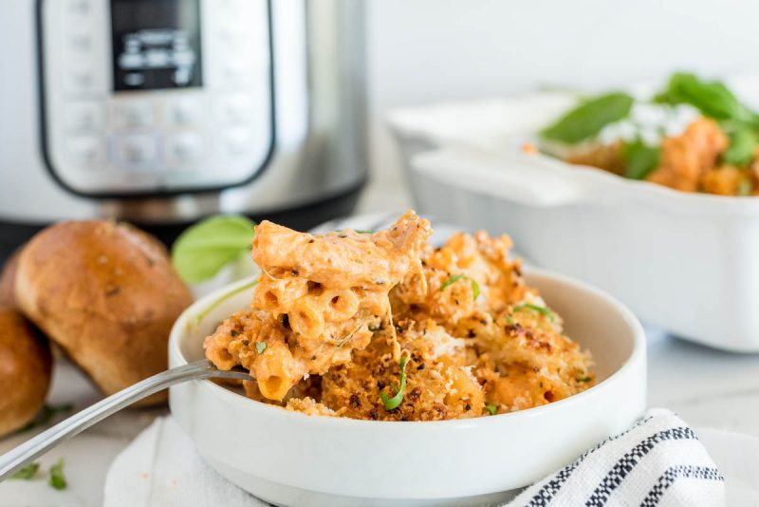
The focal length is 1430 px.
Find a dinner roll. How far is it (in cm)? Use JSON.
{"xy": [102, 298], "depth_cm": 55.8}
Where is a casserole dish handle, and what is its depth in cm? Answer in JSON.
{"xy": [510, 177], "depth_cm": 64.6}
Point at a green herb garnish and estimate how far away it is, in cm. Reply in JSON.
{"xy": [589, 118], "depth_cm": 75.5}
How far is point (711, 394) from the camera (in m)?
0.583
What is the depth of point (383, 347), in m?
0.486
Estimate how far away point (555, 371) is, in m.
0.490
